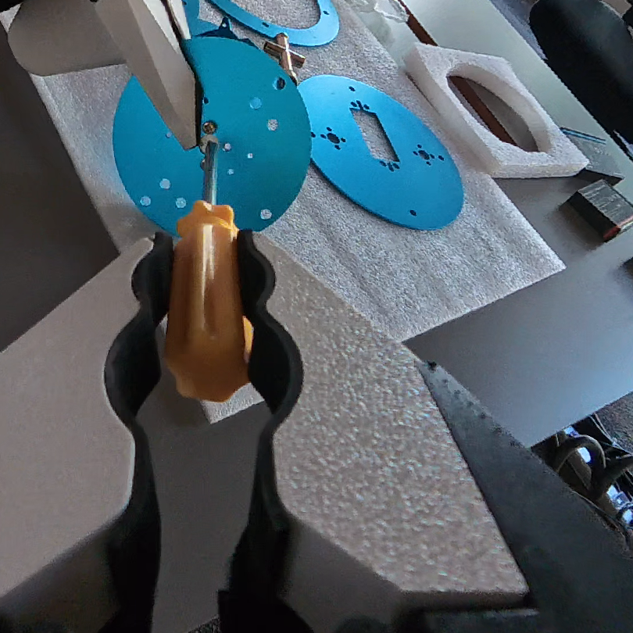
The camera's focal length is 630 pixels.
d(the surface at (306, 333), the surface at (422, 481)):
3.1cm.
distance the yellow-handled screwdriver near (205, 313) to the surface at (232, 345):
0.8cm.
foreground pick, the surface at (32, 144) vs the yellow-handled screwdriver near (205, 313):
The yellow-handled screwdriver near (205, 313).
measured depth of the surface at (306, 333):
10.2cm.
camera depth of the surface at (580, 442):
51.4cm.
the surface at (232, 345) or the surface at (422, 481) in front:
The surface at (422, 481).
